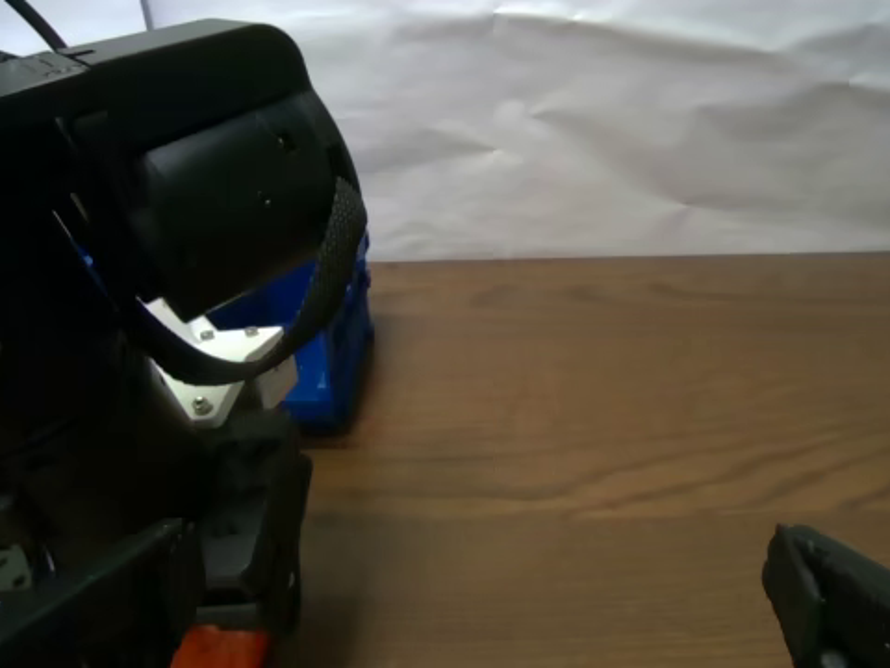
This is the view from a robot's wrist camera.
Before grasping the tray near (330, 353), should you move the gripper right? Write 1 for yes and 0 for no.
0
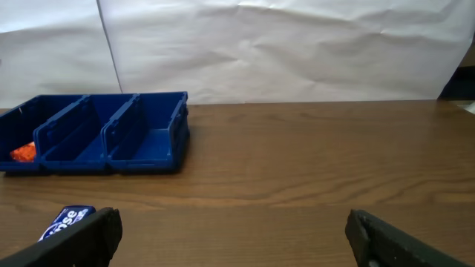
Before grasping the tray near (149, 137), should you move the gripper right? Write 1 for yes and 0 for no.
0
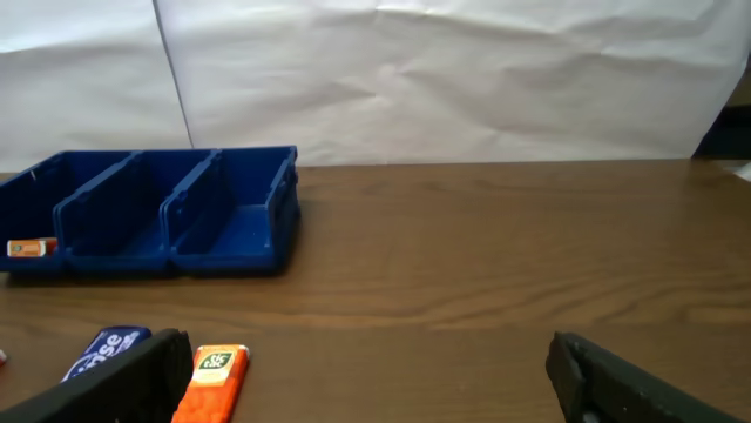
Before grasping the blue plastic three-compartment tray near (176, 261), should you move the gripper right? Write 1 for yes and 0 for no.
0
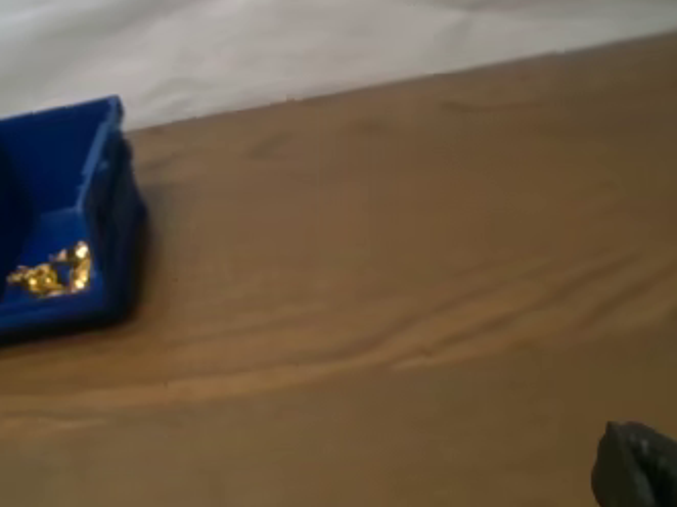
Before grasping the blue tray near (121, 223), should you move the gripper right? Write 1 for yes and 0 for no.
0
